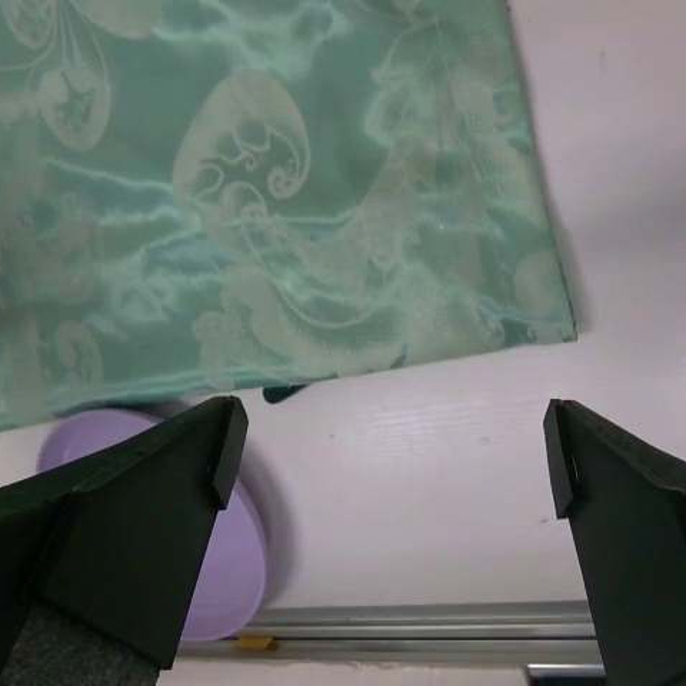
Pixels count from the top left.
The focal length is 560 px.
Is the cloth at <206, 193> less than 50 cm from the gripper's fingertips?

yes

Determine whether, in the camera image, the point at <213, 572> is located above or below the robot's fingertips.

below

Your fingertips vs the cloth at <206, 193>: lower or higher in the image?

lower

